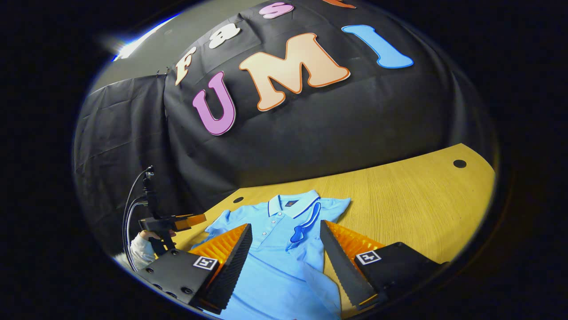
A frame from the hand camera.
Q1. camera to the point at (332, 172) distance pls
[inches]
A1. roughly 20.2 inches

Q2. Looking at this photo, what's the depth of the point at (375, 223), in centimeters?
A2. roughly 20.7 centimeters

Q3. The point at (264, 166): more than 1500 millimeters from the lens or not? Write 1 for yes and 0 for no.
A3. 0

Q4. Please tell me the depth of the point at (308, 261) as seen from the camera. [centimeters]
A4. roughly 17.6 centimeters

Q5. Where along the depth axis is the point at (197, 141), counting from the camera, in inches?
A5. roughly 25.8 inches

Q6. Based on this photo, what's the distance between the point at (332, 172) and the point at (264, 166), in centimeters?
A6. roughly 28.5 centimeters

